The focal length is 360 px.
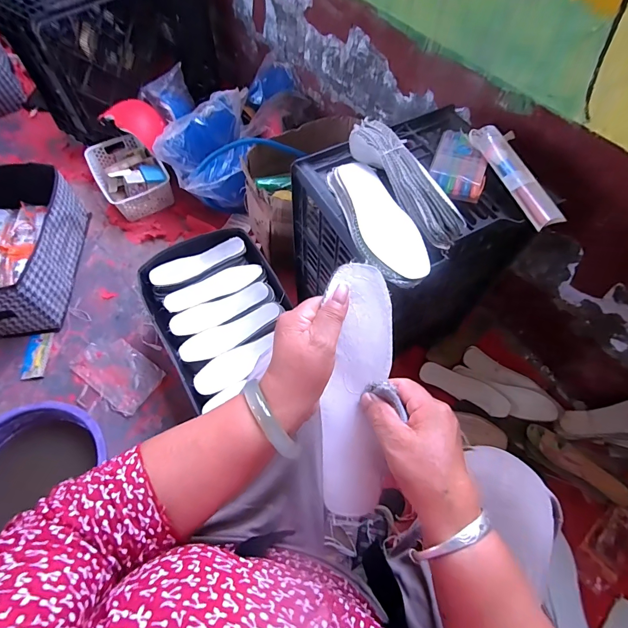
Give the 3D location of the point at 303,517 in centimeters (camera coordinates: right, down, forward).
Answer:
(-1.3, 24.5, 43.1)

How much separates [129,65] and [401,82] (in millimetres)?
935

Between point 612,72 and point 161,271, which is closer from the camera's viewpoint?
point 612,72

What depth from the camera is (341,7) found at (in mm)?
844

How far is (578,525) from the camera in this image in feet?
2.452

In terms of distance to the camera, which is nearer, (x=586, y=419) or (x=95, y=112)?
(x=586, y=419)

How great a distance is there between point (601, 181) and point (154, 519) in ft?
2.604

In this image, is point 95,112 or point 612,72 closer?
point 612,72

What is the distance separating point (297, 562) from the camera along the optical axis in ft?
1.131

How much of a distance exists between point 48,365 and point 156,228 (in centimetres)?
48.6

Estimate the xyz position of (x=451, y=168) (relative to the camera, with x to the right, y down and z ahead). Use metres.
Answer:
(0.217, -0.229, 0.564)

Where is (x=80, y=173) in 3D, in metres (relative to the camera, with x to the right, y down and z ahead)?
(-0.812, -0.489, 1.246)

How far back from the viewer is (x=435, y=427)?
0.926ft

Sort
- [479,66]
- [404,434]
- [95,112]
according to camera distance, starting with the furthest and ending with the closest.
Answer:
[95,112] → [479,66] → [404,434]

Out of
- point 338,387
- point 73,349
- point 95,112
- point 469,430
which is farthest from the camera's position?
point 95,112

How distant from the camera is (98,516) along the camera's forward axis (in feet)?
0.891

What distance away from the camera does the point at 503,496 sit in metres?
0.351

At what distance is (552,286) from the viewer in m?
0.794

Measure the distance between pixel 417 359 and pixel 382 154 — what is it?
0.548m

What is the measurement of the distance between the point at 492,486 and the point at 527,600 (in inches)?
4.94

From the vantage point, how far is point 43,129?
1.326 m

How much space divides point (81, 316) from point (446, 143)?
99.3 cm

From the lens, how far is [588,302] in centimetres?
74.2
